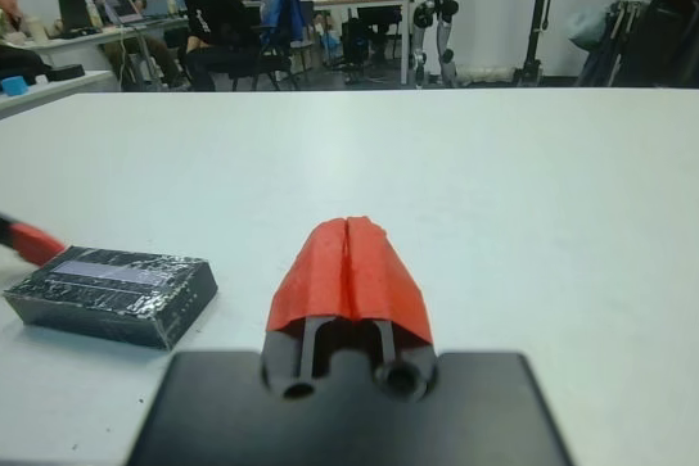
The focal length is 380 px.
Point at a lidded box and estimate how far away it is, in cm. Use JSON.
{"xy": [113, 292], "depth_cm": 22.8}
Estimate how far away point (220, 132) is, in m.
0.554
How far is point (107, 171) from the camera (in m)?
0.460
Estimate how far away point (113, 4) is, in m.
3.010
